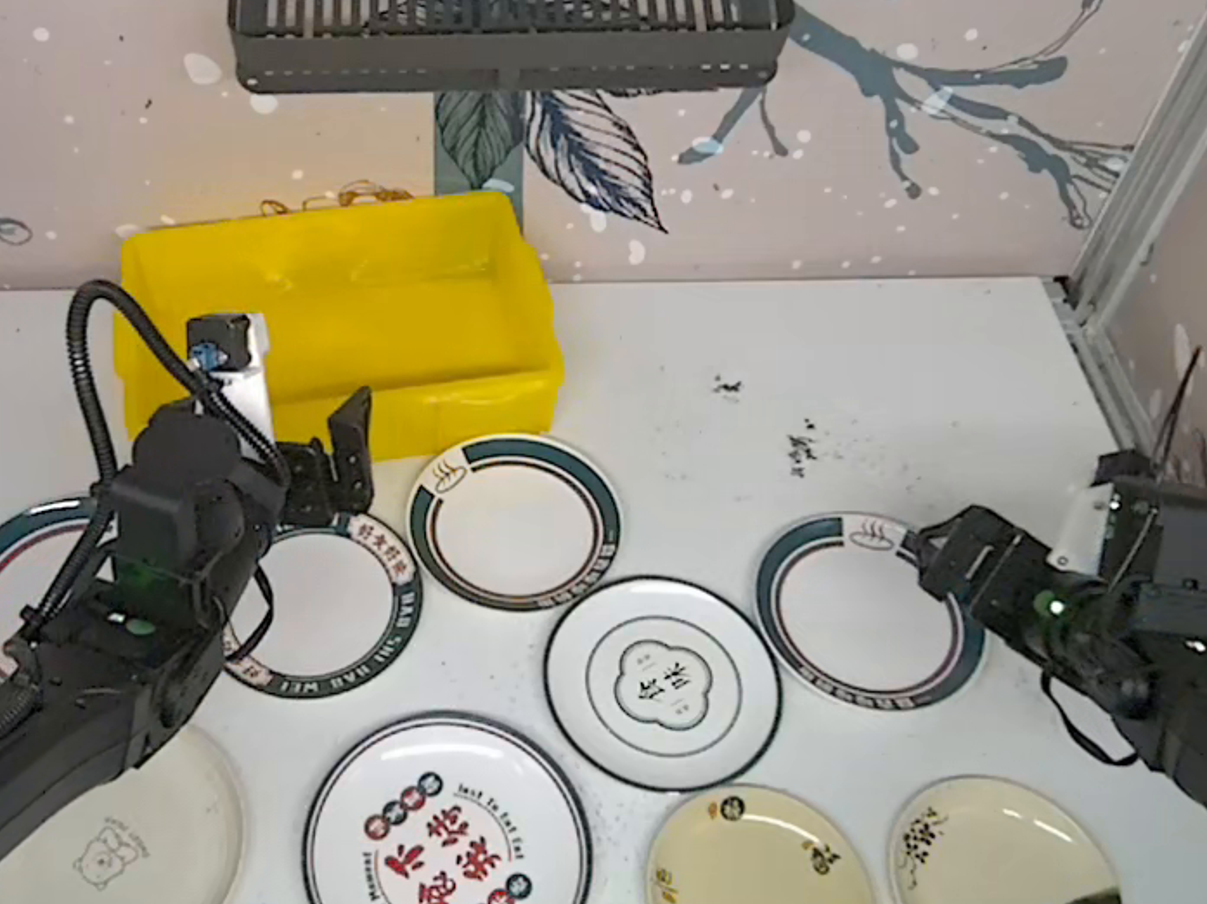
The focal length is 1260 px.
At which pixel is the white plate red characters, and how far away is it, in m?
(447, 856), 0.880 m
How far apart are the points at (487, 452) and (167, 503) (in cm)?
50.6
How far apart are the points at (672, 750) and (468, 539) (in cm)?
24.0
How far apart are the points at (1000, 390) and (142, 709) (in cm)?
89.2
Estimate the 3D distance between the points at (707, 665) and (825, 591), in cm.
12.2
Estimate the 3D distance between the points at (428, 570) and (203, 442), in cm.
39.4
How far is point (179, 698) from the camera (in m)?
0.65
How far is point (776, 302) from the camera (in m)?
1.25
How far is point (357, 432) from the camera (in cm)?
77.0
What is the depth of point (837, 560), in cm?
104.5
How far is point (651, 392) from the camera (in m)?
1.18
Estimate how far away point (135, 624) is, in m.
0.66
